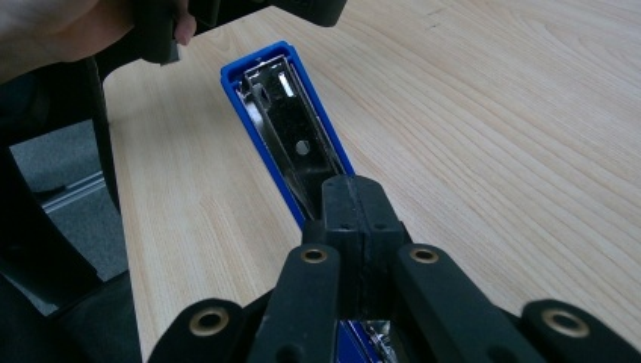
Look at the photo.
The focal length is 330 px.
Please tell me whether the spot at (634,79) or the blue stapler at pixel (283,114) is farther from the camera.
The spot at (634,79)

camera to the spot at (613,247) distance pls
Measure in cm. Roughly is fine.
About 15 centimetres

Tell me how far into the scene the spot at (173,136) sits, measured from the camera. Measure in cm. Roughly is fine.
About 26 centimetres

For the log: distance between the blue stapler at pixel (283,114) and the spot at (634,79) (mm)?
About 253 millimetres

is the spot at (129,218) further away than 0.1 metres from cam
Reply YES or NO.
YES

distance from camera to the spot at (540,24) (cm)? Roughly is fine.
About 27 centimetres

